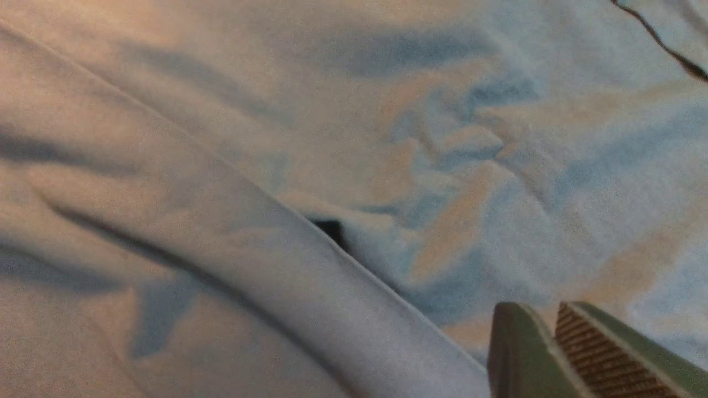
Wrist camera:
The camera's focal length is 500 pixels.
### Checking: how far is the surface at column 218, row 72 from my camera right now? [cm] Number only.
25.4

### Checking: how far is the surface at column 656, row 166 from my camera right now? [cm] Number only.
27.5

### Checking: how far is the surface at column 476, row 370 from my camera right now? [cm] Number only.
23.0

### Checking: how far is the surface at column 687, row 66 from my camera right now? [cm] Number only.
30.1

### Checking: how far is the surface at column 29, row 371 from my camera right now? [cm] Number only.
20.2

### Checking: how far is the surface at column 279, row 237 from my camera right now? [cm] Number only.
23.0

